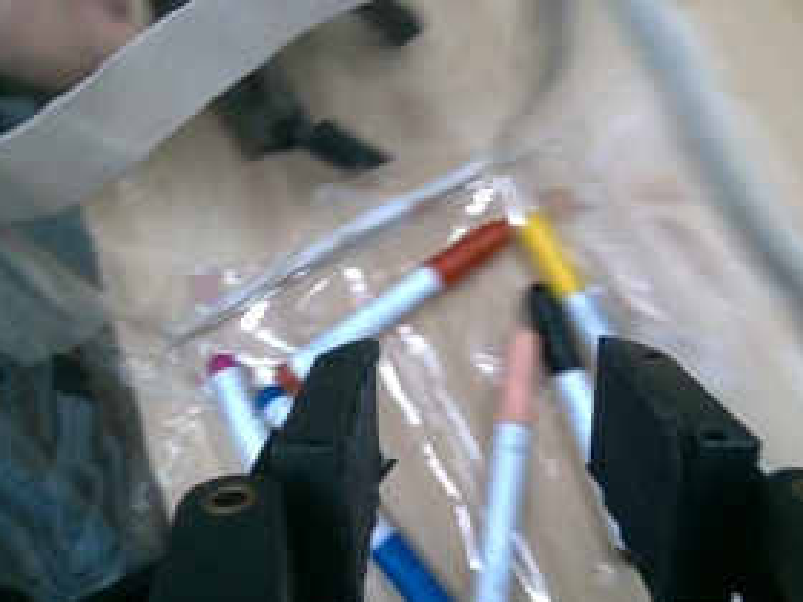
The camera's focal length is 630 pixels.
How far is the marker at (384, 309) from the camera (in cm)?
30.8
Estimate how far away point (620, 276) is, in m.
0.313
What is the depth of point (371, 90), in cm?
34.8
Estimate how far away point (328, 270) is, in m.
0.318
